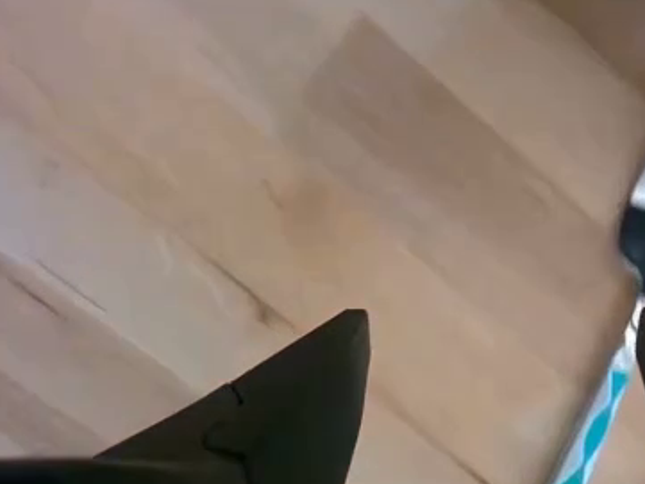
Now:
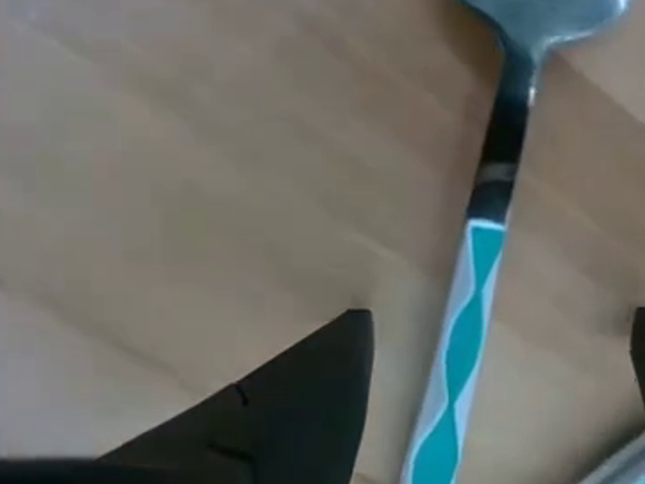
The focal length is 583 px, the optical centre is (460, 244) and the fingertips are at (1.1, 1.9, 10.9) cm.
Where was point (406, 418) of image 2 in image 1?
[549, 470]
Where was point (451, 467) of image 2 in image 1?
out of view
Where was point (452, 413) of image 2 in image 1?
[583, 471]
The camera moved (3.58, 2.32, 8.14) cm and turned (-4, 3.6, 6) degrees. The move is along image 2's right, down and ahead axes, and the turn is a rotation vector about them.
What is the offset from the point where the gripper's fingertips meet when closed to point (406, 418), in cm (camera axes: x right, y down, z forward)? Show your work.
Match in image 1: (549, 470)
Lens distortion: small
With the camera's turn undone = (549, 470) rotated by (4, -3.6, -6) degrees = (530, 414)
Parallax in x = 530 - 406 = 124 px
Pixels from centre = 530 - 460 = 70 px
Depth = (focal length · move right - pixels from centre · move ahead) / parallax = (583 · 3.58 - 70 · 8.14) / 124 = (2087.14 - 569.8) / 124 = 1517.34 / 124 = 12.2 cm
Right of the camera = (x - centre x) · depth / focal length = (406 - 460) · 12.2 / 583 = -1.1 cm
Down from the camera = (y - centre y) · depth / focal length = (418 - 244) · 12.2 / 583 = 3.6 cm
From the fingertips = (right, down, depth) - fingertips = (-1.1, 3.6, 12.2) - (1.1, 1.9, 10.9) = (-2.2, 1.7, 1.3) cm
If I closed now, would that point be between the fingertips? no
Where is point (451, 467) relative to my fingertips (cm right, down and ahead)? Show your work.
Match in image 1: out of view, so can't triangulate
Depth ≈ 11.5 cm
Right of the camera = (x - centre x) · depth / focal length = (451 - 460) · 11.5 / 583 = -0.2 cm
Down from the camera = (y - centre y) · depth / focal length = (467 - 244) · 11.5 / 583 = 4.4 cm
From the fingertips = (right, down, depth) - fingertips = (-0.2, 4.4, 11.5) - (1.1, 1.9, 10.9) = (-1.3, 2.5, 0.6) cm
If I closed now, would that point be between the fingertips? no
